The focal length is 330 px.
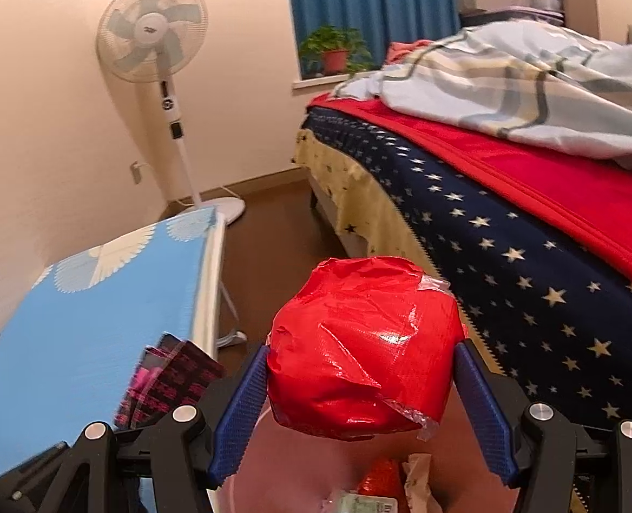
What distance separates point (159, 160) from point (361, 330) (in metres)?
1.65

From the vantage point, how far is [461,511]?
0.915 ft

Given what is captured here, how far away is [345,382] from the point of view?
0.315 feet

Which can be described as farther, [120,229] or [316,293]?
[120,229]

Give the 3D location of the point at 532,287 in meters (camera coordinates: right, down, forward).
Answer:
(0.124, 0.018, 0.162)

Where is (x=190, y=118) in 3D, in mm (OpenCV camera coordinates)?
(-606, -643, 1398)

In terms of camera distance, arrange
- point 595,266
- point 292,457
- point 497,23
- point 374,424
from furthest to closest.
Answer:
point 497,23 > point 292,457 > point 595,266 > point 374,424

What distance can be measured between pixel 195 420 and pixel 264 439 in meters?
0.25

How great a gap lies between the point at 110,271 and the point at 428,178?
52.1 cm

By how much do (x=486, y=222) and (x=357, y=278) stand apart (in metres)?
0.13

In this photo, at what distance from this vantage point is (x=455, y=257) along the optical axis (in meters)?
0.24

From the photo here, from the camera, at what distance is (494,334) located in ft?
0.72

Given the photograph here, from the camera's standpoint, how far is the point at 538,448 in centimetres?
5.2

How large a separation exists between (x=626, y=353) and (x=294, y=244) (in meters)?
1.10

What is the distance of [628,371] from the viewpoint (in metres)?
0.10

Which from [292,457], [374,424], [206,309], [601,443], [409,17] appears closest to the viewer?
[601,443]

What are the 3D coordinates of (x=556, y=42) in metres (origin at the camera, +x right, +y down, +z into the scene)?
(0.380, -0.367, 0.356)

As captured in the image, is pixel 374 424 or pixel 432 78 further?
pixel 432 78

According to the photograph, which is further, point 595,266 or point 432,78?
point 432,78

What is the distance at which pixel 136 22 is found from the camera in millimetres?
848

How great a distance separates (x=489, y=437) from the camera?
0.222 ft

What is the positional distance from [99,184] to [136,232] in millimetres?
530

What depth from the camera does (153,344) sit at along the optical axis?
320 mm
